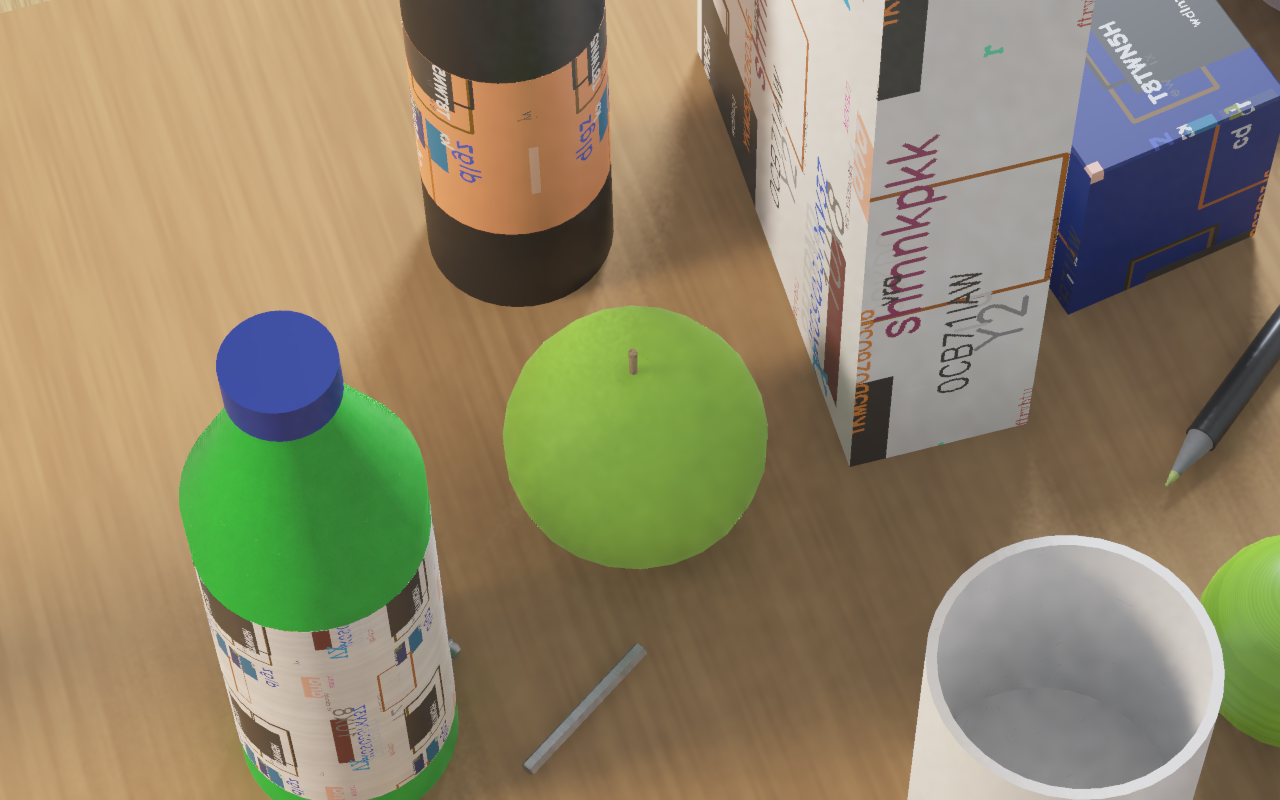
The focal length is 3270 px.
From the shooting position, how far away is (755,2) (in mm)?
977

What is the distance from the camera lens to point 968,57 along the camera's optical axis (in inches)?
33.24

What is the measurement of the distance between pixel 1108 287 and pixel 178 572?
303mm

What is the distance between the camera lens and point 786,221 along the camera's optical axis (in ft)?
3.31

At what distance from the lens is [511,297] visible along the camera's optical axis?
1.03 m

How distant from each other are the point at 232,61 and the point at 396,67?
5.5 centimetres

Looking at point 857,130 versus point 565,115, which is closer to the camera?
point 857,130

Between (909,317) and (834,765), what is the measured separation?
0.434 feet

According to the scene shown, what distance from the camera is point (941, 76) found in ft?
2.78

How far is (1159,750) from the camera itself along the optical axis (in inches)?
37.21

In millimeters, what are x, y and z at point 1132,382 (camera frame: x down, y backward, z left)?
(-5, -1020, -154)

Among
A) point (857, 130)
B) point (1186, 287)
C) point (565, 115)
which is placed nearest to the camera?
point (857, 130)

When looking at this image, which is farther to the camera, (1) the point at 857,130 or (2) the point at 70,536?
(2) the point at 70,536

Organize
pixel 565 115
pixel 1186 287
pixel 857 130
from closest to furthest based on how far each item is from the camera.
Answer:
1. pixel 857 130
2. pixel 565 115
3. pixel 1186 287

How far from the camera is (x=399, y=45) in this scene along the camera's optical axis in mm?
1096

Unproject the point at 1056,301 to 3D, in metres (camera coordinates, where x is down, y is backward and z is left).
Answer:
(-0.031, -1.037, -0.132)

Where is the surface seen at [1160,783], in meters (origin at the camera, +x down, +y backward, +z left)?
(0.100, -0.852, -0.136)

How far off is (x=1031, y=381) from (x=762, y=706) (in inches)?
5.11

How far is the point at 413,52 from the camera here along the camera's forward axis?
95.4 centimetres

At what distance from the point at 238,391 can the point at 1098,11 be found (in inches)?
13.43

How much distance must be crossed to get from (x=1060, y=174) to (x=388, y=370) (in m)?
0.24

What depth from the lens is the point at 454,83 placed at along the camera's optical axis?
94.7cm

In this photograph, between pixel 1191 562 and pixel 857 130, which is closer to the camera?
pixel 857 130
